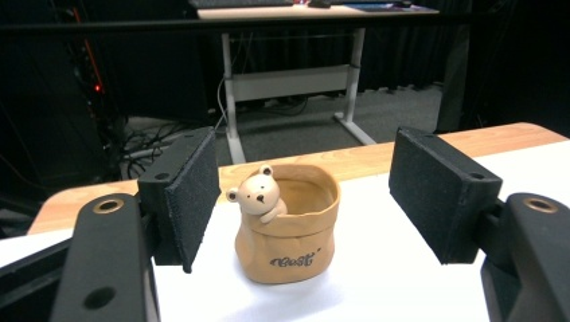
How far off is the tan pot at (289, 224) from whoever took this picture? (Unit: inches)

8.1

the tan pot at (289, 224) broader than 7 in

no

